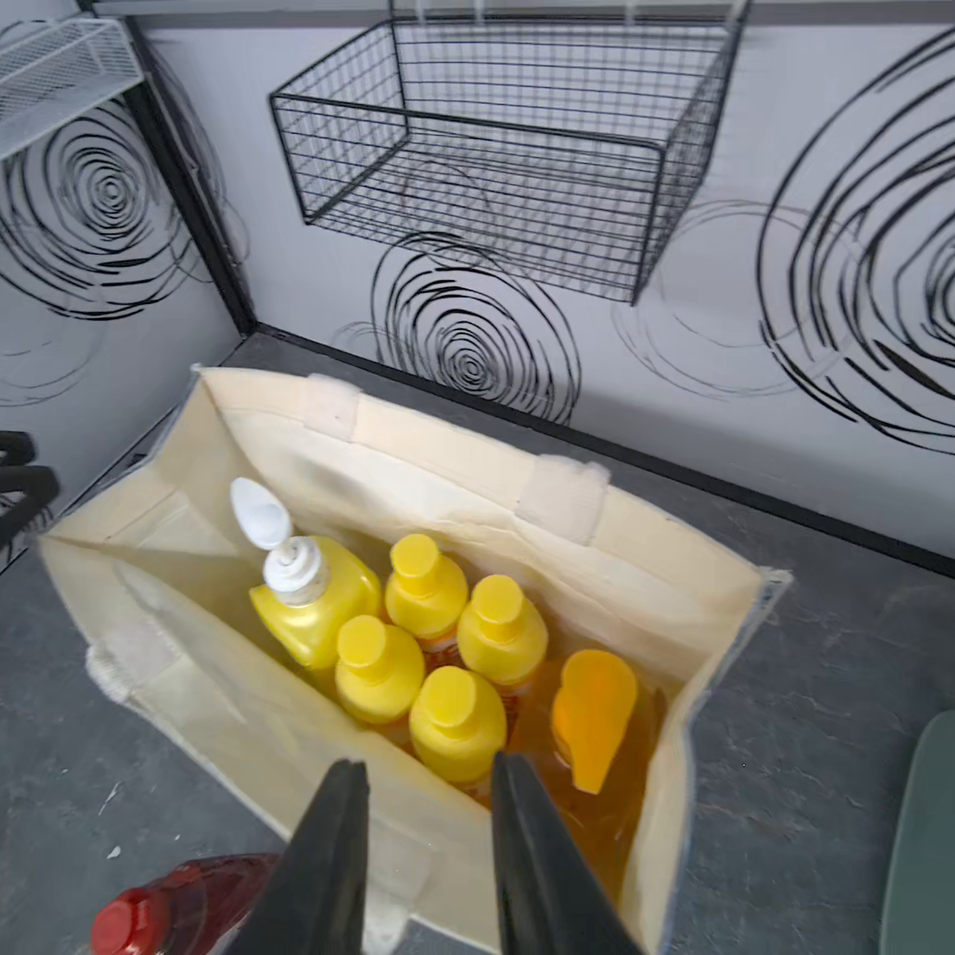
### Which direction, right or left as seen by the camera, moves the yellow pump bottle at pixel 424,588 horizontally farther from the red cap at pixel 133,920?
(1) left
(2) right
2

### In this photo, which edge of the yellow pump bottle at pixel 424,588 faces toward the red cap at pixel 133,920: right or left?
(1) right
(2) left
2

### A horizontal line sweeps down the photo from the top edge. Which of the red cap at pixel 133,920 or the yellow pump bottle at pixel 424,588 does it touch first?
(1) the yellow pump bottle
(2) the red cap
1

